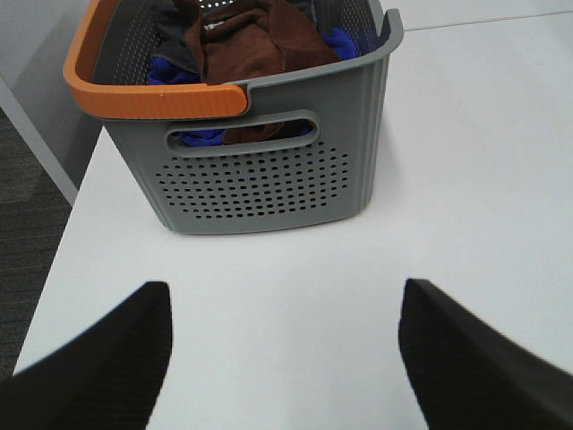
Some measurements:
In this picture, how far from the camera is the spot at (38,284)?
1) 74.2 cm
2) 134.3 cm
2
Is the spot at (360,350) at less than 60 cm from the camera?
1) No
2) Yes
2
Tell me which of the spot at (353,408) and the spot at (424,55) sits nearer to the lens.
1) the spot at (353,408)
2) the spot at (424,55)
1
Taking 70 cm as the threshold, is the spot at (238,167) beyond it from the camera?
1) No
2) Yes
1
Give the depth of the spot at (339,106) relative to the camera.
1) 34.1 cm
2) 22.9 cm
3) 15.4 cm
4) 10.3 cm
1
